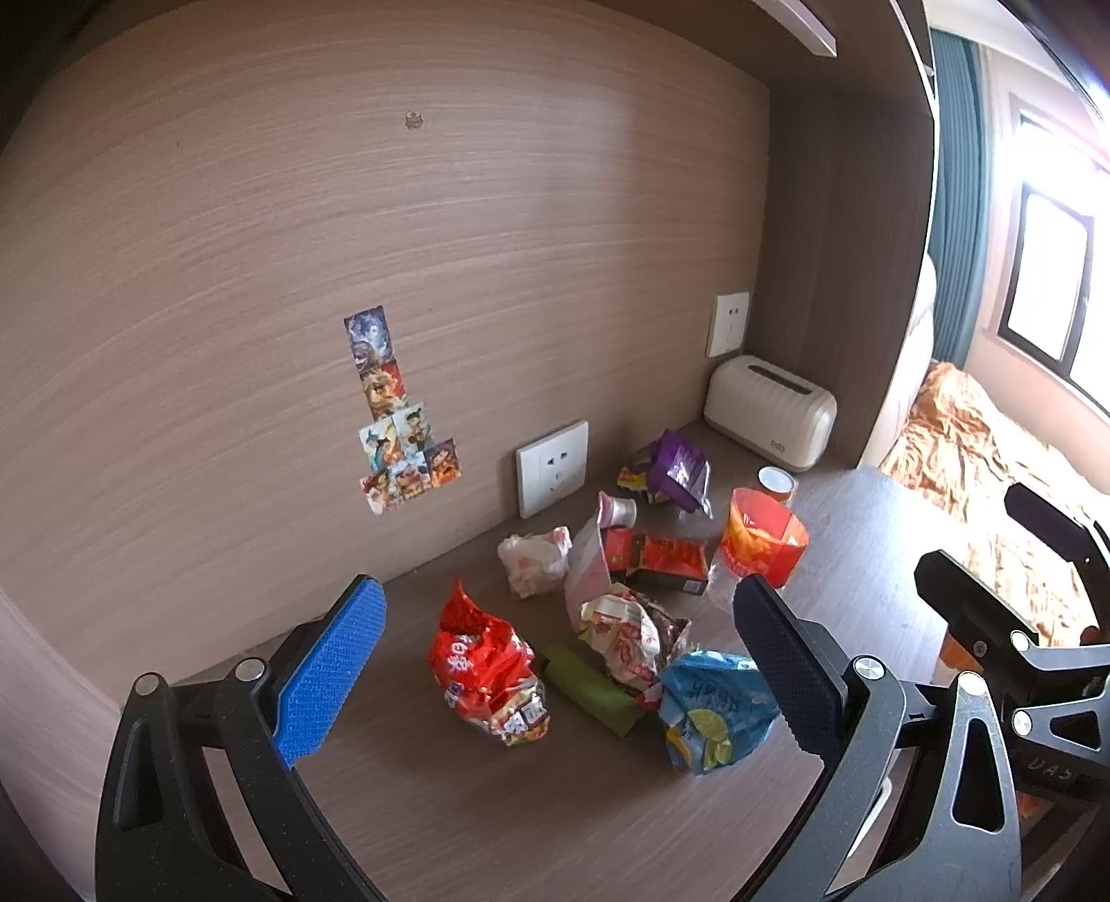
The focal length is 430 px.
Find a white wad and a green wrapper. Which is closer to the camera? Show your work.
White wad: pixel (534, 558), depth ≈ 34.8 cm
Green wrapper: pixel (590, 694), depth ≈ 26.6 cm
Compare the depths: 26.6 < 34.8
Closer to the camera: green wrapper
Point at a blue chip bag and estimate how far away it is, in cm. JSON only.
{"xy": [710, 715], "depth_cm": 21.7}
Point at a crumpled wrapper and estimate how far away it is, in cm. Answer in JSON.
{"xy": [628, 635], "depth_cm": 27.2}
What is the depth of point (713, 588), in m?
0.363
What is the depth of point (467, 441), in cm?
35.5
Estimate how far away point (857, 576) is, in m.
0.357
